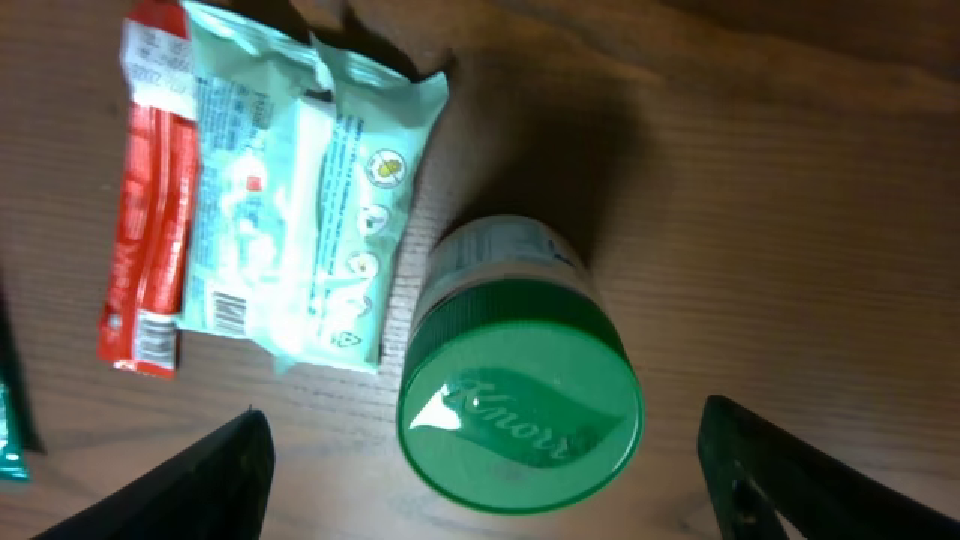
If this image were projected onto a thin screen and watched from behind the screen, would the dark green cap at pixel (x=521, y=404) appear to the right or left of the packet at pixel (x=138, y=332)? left
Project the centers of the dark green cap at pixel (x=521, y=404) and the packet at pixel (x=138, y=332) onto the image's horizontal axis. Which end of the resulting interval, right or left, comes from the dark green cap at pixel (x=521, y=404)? right
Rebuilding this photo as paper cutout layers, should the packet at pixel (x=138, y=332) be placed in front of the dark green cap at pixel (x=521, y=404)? no
